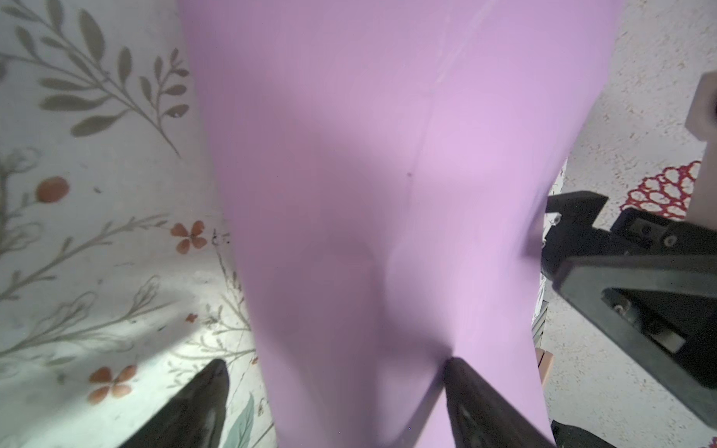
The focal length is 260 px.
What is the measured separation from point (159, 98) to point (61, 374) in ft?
0.280

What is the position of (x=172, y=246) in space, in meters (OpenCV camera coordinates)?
(-0.065, 0.007, 0.087)

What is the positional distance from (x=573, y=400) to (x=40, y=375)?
894mm

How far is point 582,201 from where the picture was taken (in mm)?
173

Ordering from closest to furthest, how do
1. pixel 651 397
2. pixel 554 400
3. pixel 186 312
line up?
pixel 186 312 < pixel 651 397 < pixel 554 400

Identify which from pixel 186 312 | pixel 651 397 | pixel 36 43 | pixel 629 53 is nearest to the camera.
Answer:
pixel 36 43

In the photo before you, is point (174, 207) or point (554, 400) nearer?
point (174, 207)

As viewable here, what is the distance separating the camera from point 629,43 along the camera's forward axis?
0.437 meters

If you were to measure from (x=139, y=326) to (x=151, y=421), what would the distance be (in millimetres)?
35

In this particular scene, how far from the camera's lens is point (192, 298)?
0.309 ft

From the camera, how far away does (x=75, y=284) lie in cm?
7.2

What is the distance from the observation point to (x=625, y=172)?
468 millimetres

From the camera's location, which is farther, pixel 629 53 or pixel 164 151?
pixel 629 53

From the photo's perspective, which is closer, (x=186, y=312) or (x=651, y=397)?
(x=186, y=312)

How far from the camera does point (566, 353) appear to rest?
2.070 ft

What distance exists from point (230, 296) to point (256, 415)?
62mm

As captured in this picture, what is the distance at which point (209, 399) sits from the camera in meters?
0.077

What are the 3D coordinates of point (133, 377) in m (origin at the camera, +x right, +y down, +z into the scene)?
(-0.079, 0.050, 0.086)

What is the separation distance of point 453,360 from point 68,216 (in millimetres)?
126

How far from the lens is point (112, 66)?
7.1cm

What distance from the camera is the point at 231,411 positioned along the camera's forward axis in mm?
113

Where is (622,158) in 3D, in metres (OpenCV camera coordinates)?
(0.442, -0.103, 0.467)
